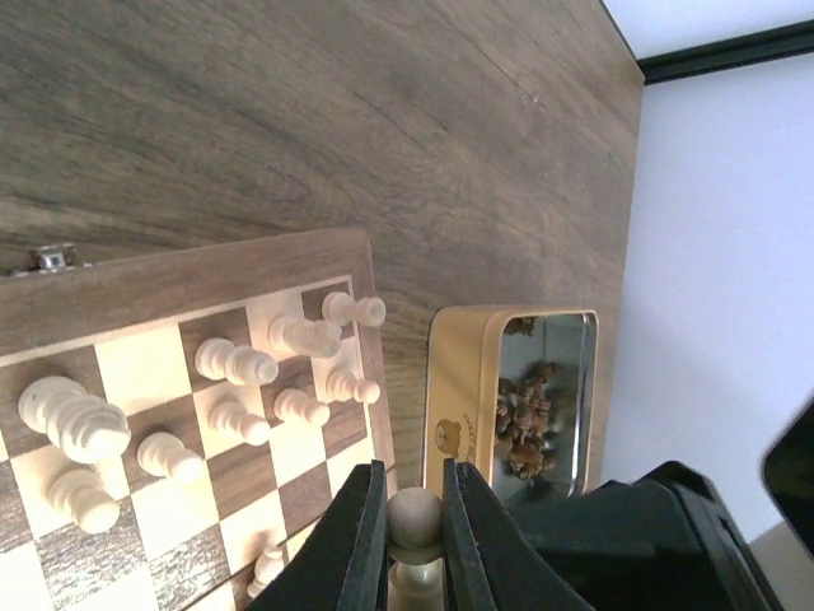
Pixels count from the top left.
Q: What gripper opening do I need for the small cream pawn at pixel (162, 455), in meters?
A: approx. 0.014 meters
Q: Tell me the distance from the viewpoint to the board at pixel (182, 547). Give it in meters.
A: approx. 0.204 meters
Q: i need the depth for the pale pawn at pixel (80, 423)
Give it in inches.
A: approx. 5.2 inches
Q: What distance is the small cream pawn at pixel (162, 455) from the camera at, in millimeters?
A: approx. 184 millimeters
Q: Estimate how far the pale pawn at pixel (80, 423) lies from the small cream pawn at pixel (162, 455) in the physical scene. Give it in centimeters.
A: approx. 5.8 centimeters
